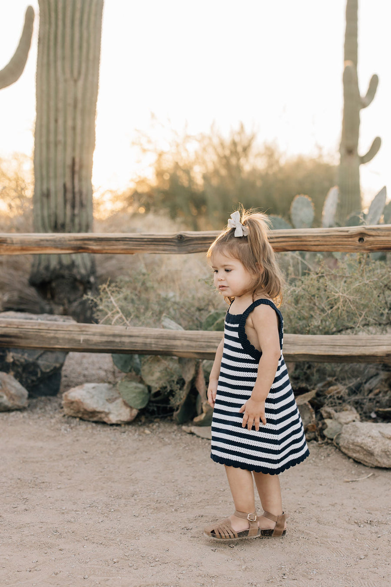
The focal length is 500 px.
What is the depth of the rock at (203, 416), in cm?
300.8
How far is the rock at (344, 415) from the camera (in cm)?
288.7
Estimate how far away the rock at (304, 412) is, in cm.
296.7
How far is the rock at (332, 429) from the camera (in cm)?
286.3
